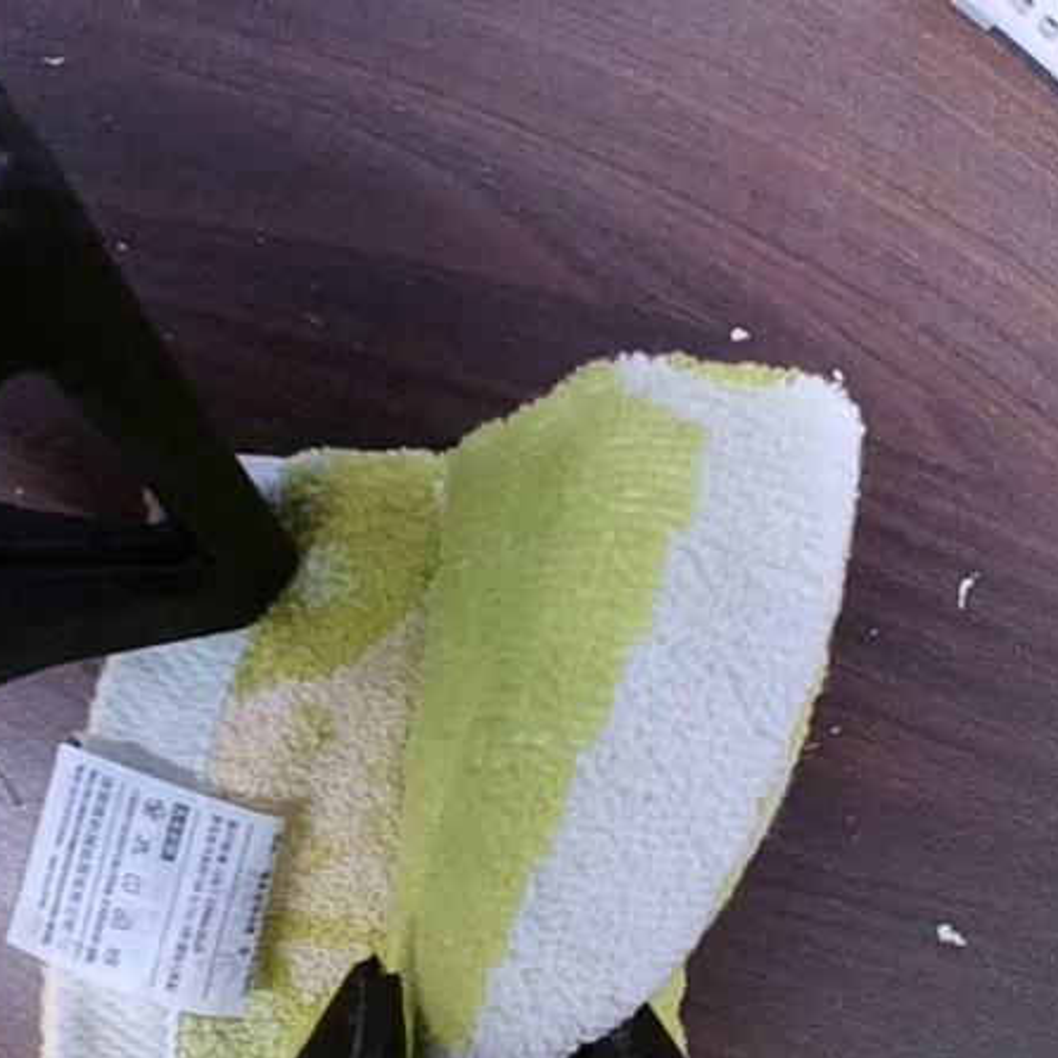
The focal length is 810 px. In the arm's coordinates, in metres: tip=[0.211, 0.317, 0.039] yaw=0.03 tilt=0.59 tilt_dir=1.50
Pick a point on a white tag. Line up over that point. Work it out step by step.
White tag: at (148, 876)
Spot straight below the gripper: (487, 995)
Gap right in the image ~ -0.048 m
Gap up in the image ~ 0.011 m
Image right, in the arm's axes = (cos(yaw), sin(yaw)) = (cos(0.03), sin(0.03)) = (1.000, 0.030)
Image up, in the arm's axes = (-sin(yaw), cos(yaw)) = (-0.030, 1.000)
Move = gap right * image right + gap up * image up = -0.048 * (1.000, 0.030) + 0.011 * (-0.030, 1.000) = (-0.048, 0.010) m
New position = tip + move = (0.211, 0.317) + (-0.048, 0.010) = (0.163, 0.327) m
Length of the move = sqrt((-0.048)**2 + 0.010**2) = 0.049 m
Lined up already (within 0.02 m)? 0.049 >= 0.02, so no
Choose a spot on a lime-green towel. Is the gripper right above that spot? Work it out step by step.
Lime-green towel: at (518, 705)
Spot straight below the gripper: (487, 995)
Gap right in the image ~ 0.002 m
Gap up in the image ~ 0.037 m
Image right, in the arm's axes = (cos(yaw), sin(yaw)) = (cos(0.03), sin(0.03)) = (1.000, 0.030)
Image up, in the arm's axes = (-sin(yaw), cos(yaw)) = (-0.030, 1.000)
Move = gap right * image right + gap up * image up = 0.002 * (1.000, 0.030) + 0.037 * (-0.030, 1.000) = (0.001, 0.037) m
New position = tip + move = (0.211, 0.317) + (0.001, 0.037) = (0.212, 0.354) m
Length of the move = sqrt(0.001**2 + 0.037**2) = 0.037 m
Lined up (within 0.02 m)? 0.037 >= 0.02, so no
